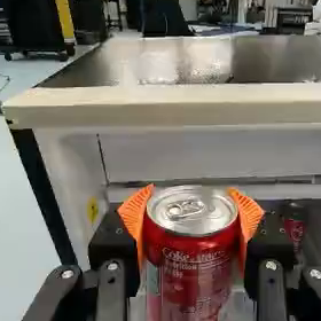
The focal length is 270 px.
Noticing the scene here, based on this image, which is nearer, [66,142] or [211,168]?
[66,142]

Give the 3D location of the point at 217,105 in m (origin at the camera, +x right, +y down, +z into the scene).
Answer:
(0.049, -0.047, 0.232)

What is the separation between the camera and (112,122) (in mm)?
249

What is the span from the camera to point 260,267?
123 millimetres

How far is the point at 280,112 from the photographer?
0.228 meters

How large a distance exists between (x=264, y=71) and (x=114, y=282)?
278mm

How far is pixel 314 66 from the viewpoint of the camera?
1.044 feet

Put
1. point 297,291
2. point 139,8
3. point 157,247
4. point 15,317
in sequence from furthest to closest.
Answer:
point 139,8
point 15,317
point 157,247
point 297,291

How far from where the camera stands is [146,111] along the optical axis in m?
0.241

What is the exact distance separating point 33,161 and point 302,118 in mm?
257

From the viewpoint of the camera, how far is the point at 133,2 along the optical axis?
6.707m

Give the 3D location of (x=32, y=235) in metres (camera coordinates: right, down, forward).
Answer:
(-0.519, 0.309, 1.204)

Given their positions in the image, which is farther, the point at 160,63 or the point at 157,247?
the point at 160,63

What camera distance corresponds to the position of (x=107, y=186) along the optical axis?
0.386m

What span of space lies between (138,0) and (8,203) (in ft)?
21.442

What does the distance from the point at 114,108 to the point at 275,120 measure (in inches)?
5.60

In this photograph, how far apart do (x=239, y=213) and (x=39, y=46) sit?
4664 mm

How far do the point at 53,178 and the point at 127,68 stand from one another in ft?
0.523

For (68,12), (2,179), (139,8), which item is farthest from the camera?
(139,8)

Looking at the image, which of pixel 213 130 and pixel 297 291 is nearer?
pixel 297 291

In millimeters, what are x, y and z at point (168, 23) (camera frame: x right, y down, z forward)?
(170, -2667, 5291)

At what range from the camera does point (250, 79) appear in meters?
0.280

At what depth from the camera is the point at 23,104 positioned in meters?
0.253
